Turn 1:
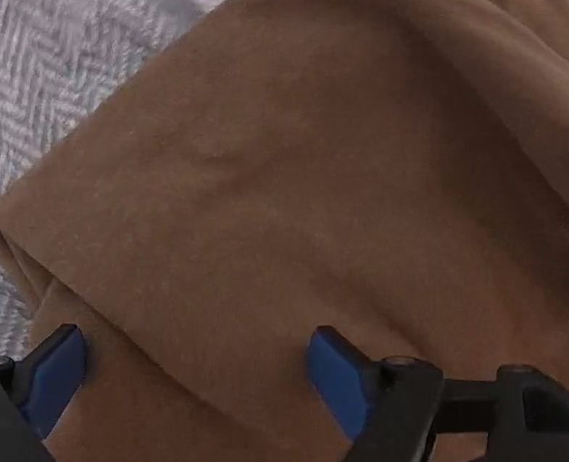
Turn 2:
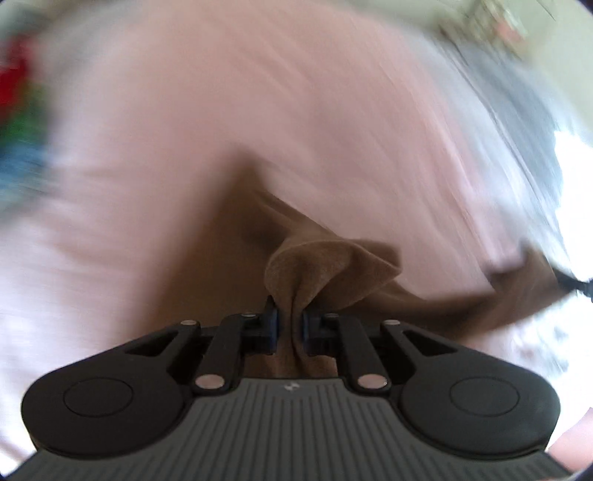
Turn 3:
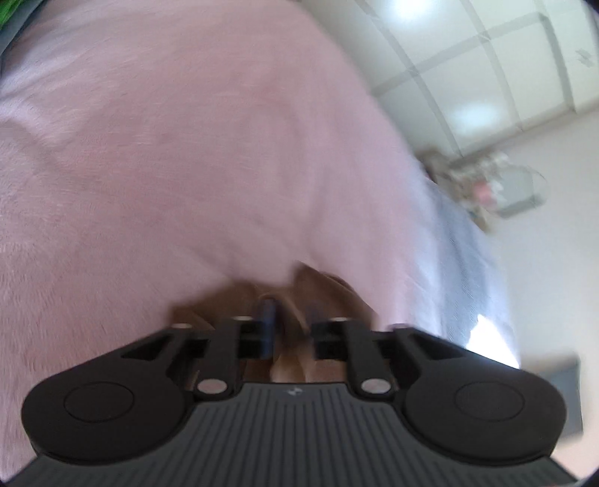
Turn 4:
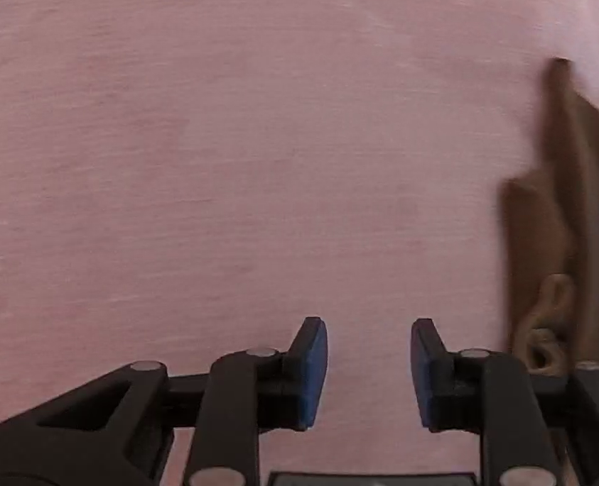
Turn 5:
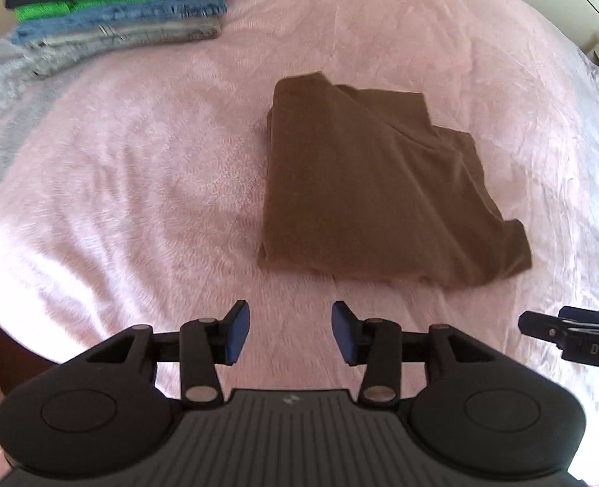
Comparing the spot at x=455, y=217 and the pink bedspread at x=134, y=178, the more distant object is the spot at x=455, y=217.
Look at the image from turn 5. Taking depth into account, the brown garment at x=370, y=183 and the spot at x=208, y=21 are 310 millimeters apart.
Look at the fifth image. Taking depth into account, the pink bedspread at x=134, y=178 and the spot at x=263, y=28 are 276 millimeters apart.
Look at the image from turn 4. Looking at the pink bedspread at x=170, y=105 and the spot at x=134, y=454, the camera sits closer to the spot at x=134, y=454.
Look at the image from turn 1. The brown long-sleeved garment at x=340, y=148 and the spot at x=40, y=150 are 125 millimeters apart.
